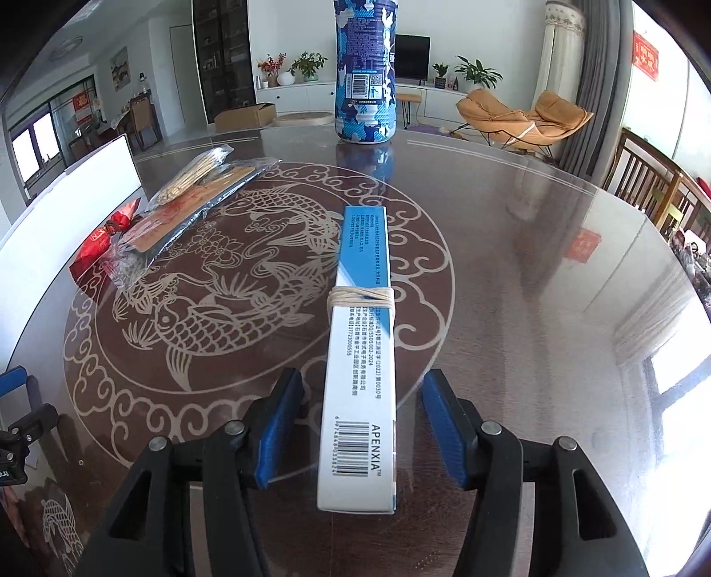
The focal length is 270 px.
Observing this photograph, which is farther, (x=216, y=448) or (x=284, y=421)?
(x=284, y=421)

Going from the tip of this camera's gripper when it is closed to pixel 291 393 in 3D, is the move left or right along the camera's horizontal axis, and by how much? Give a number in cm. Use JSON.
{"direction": "left", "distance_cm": 2.8}

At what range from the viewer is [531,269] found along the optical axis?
181 mm

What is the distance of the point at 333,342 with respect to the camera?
0.308 ft

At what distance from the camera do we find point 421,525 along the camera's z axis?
8.5 cm

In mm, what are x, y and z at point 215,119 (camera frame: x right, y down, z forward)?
(-1584, -2037, 2170)

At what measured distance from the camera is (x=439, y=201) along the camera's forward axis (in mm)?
236

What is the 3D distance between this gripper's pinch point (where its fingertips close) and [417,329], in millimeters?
43

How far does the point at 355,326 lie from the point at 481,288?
109 millimetres

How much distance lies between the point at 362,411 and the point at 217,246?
0.18 m

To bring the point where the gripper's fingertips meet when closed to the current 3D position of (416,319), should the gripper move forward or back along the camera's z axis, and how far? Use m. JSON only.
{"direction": "forward", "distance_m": 0.023}

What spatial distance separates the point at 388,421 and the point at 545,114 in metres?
2.25

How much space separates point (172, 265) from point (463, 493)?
0.25m

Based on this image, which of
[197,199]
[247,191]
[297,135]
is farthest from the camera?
[297,135]

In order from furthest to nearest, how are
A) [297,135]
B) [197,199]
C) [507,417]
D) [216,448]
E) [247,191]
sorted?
[297,135] → [247,191] → [197,199] → [507,417] → [216,448]

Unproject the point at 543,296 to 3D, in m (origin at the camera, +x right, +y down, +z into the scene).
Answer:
(0.131, -0.006, 0.164)

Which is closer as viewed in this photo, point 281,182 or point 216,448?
point 216,448

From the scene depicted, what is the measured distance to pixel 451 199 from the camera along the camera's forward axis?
240 millimetres

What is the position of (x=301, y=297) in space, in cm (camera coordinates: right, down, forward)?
(-3.5, -0.5, 16.2)

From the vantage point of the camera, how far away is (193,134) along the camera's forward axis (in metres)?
2.55

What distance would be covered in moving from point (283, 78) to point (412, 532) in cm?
329.4

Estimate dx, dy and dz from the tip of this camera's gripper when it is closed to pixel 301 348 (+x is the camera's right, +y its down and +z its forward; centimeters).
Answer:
(-3.2, -1.4, 1.1)

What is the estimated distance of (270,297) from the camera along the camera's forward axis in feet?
0.53

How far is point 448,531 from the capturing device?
82 millimetres

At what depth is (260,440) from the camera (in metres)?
0.07

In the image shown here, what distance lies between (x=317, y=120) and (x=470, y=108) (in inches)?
54.90

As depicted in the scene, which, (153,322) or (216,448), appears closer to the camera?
(216,448)
